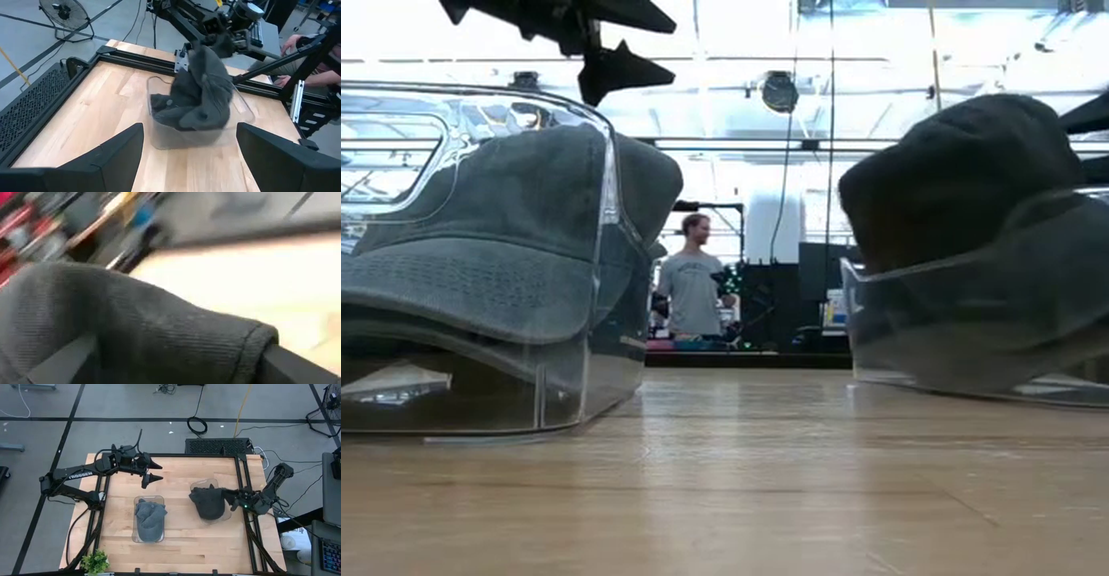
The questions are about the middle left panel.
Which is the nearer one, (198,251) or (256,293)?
(256,293)

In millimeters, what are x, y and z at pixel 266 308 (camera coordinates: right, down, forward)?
(107, 22, 429)

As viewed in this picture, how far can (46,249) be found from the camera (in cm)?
234.0

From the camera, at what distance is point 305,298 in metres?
0.402

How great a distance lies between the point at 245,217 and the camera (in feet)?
9.704

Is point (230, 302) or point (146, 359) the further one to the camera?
point (230, 302)

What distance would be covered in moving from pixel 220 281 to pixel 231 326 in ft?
1.491

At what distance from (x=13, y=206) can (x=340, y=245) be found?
2.271 meters

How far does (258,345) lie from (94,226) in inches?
94.83

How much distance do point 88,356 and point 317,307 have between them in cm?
34.0

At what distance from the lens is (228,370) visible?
0.297 ft

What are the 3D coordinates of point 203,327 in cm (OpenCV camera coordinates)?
(0.8, 1.0, 9.4)

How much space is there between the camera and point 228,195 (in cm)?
318.9

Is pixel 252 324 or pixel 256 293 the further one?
pixel 256 293

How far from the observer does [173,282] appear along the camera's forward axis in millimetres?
642

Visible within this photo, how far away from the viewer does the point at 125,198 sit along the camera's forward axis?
245.5 cm

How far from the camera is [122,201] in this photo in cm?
245.9

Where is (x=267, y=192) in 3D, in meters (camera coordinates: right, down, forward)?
(0.801, -0.799, 3.150)

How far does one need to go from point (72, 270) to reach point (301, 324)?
31.1 cm

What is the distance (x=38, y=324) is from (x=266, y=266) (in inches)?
16.99

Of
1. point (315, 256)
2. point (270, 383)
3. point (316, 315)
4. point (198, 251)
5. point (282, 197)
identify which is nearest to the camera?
point (270, 383)

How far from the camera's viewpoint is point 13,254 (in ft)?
7.395

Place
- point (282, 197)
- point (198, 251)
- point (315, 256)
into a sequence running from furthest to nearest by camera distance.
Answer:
point (282, 197) > point (198, 251) > point (315, 256)
